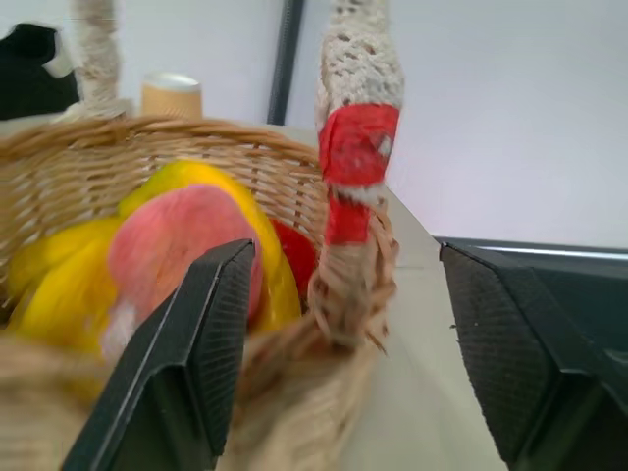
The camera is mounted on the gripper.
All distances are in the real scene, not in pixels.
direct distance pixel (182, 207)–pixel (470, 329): 12 cm.
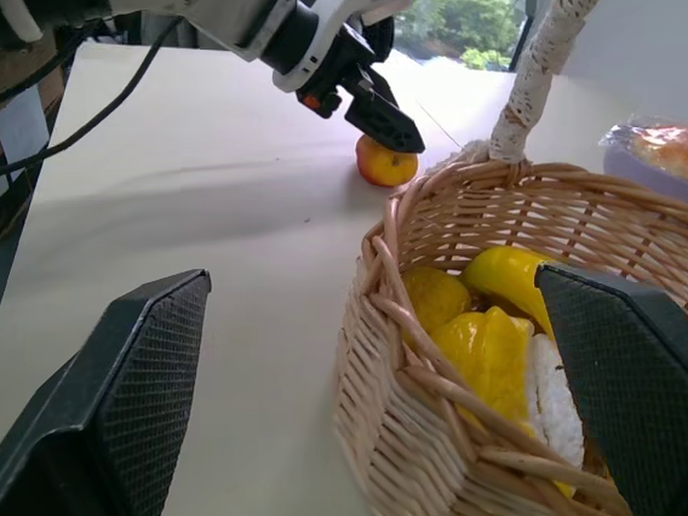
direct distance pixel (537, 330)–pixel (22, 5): 30 cm.
